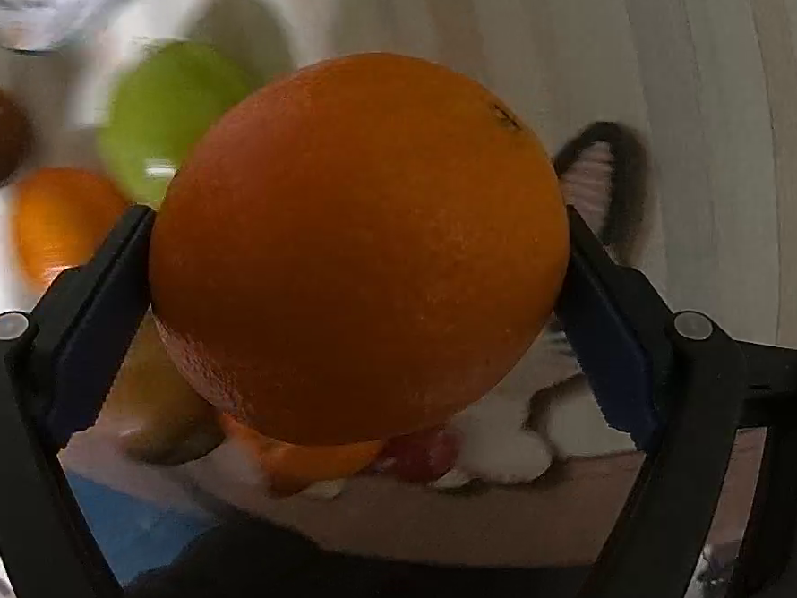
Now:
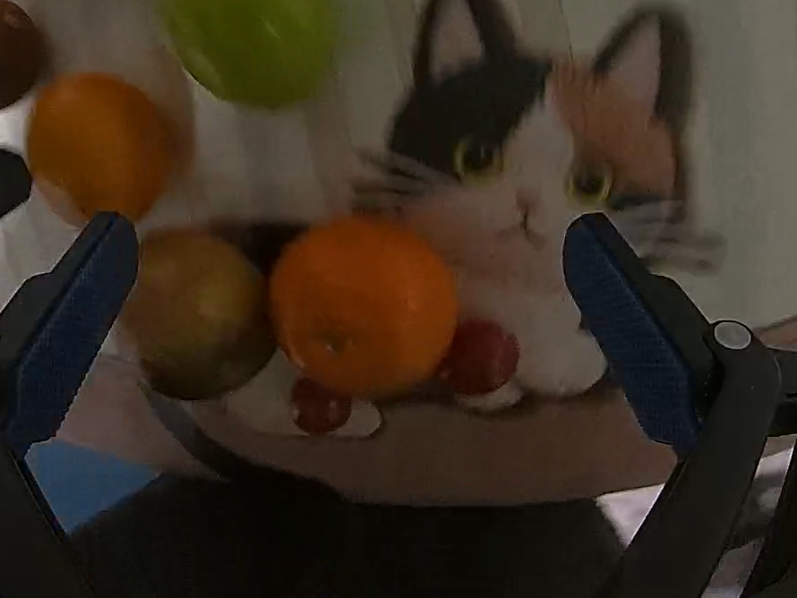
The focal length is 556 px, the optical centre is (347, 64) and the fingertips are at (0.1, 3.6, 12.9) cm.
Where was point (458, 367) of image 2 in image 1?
[400, 458]
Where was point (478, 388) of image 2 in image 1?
[422, 477]
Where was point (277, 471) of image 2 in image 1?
[260, 518]
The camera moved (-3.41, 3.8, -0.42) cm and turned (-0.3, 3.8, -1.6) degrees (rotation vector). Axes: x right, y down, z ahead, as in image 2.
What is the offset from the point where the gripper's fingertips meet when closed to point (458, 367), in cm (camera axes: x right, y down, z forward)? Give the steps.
Match in image 1: (400, 458)
Lens distortion: noticeable, but triangulation still works here
With the camera's turn undone = (400, 458) rotated by (0.3, -3.8, 1.6) degrees = (352, 453)
Disparity in x = 352 − 458 = -106 px
Pixels from centre = 352 − 347 = 5 px
Depth = (focal length × move right − pixels from centre × move ahead) ÷ disparity = (556 × (-3.41) − 5 × (-0.42)) ÷ (-106) = (-1895.96 − (-2.1)) ÷ (-106) = -1893.86 ÷ (-106) = 17.9 cm
Right of the camera ≈ 4.1 cm
Down from the camera ≈ 11.1 cm
Offset = (right, down, depth) − fingertips = (4.1, 11.1, 17.9) − (0.1, 3.6, 12.9) = (4.0, 7.5, 5.0) cm
Between the fingers? no
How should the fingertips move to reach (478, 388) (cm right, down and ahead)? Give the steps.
Match in image 1: (422, 477)
Lens distortion: noticeable, but triangulation still works here
With the camera's turn undone = (422, 477) rotated by (0.3, -3.8, 1.6) degrees = (373, 471)
Disparity in x = 373 − 478 = -105 px
Pixels from centre = 373 − 347 = 26 px
Depth = (focal length × move right − pixels from centre × move ahead) ÷ disparity = (556 × (-3.41) − 26 × (-0.42)) ÷ (-105) = (-1895.96 − (-10.92)) ÷ (-105) = -1885.04 ÷ (-105) = 18.0 cm
Right of the camera ≈ 5.0 cm
Down from the camera ≈ 12.3 cm
Offset = (right, down, depth) − fingertips = (5.0, 12.3, 18.0) − (0.1, 3.6, 12.9) = (4.9, 8.7, 5.1) cm
Between the fingers? no
